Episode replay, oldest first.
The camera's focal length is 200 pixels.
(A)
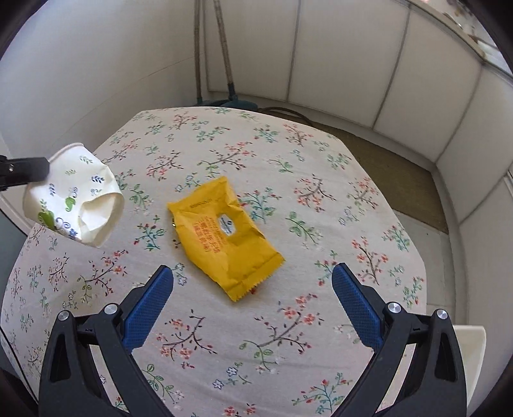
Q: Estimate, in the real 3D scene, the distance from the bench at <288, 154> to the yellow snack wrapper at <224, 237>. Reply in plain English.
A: As the crow flies, the bench at <288, 154> to the yellow snack wrapper at <224, 237> is 159mm.
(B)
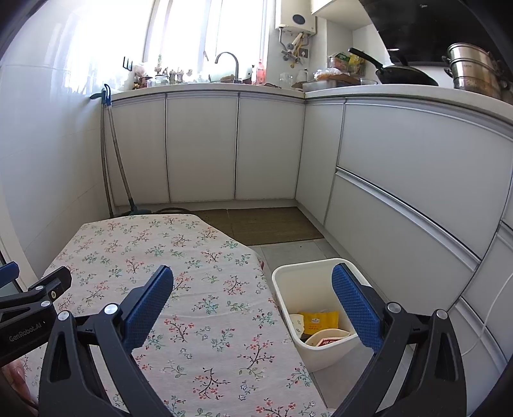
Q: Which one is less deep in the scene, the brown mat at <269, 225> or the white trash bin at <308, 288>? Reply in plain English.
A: In this photo, of the brown mat at <269, 225> and the white trash bin at <308, 288>, the one closer to the camera is the white trash bin.
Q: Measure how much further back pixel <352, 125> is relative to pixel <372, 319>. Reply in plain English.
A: Pixel <352, 125> is farther from the camera than pixel <372, 319> by 631mm.
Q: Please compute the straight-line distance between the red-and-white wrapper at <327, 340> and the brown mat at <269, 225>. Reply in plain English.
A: Straight-line distance, the red-and-white wrapper at <327, 340> to the brown mat at <269, 225>: 798mm.
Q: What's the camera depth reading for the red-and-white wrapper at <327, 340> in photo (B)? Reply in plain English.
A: The depth at the red-and-white wrapper at <327, 340> in photo (B) is 397mm.
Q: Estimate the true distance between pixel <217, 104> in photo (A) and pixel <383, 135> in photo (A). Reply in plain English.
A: The real-world distance between pixel <217, 104> in photo (A) and pixel <383, 135> in photo (A) is approximately 751mm.
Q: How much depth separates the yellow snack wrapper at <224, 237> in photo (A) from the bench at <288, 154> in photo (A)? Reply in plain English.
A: Relative to the camera, the bench at <288, 154> in photo (A) is deeper than the yellow snack wrapper at <224, 237> in photo (A) by 87mm.
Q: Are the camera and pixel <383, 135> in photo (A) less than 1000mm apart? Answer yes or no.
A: yes
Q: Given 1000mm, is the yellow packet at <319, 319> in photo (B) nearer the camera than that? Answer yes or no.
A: yes
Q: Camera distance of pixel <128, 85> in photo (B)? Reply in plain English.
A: Seen from the camera, pixel <128, 85> in photo (B) lies at a depth of 1034mm.
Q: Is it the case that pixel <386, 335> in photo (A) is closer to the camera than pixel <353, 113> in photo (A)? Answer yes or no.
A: yes
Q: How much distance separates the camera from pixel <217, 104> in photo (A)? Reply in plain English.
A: The picture puts pixel <217, 104> in photo (A) at a depth of 738mm.
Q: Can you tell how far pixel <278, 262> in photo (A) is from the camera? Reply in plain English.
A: The camera is separated from pixel <278, 262> in photo (A) by 175mm.
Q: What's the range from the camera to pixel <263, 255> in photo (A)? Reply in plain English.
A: The depth of pixel <263, 255> in photo (A) is 180mm.
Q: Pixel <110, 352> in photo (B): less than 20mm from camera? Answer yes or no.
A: no
